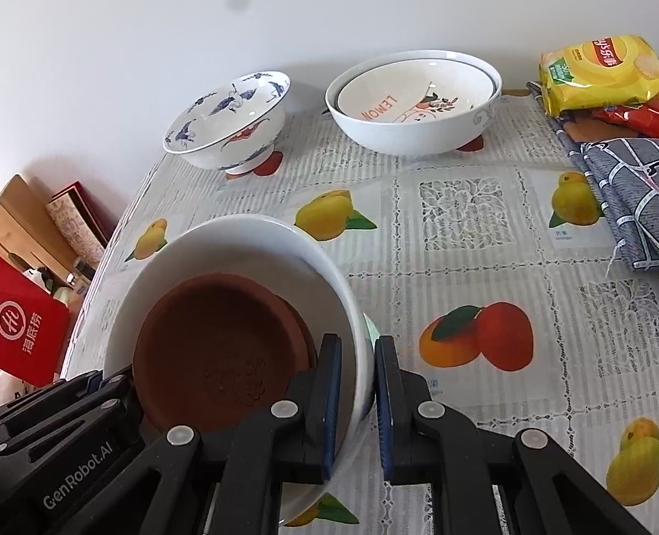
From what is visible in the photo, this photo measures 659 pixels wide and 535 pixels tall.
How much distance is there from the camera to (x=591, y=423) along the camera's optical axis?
15.6 centimetres

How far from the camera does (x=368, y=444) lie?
201mm

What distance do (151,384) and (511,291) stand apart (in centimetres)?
24.1

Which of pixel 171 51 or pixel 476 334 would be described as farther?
pixel 171 51

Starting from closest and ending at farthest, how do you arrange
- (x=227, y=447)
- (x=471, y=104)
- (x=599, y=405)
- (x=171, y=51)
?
(x=227, y=447)
(x=599, y=405)
(x=471, y=104)
(x=171, y=51)

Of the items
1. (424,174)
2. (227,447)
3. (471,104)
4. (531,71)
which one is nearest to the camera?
(227,447)

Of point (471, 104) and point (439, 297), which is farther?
point (471, 104)

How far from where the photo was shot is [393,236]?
29.1 cm

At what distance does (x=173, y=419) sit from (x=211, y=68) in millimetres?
501

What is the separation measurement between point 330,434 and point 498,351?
17.9 centimetres

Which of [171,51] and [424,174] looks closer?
[424,174]

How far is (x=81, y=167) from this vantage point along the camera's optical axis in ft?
1.946

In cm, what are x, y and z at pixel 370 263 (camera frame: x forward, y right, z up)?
(28.2, 3.5, 0.3)

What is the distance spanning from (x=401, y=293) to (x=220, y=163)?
25.7cm

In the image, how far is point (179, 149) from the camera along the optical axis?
0.384 meters

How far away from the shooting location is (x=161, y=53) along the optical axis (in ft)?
1.333

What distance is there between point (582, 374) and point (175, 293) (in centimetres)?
25.1

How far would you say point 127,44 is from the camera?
38.7cm

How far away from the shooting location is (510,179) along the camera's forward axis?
0.283 metres

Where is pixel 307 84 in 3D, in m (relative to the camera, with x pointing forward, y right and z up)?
(0.446, -0.038, 0.271)

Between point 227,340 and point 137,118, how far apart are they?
1.882 ft

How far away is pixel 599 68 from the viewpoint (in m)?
0.238

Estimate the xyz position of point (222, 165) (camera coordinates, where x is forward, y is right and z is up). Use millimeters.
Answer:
(374, -129, 120)
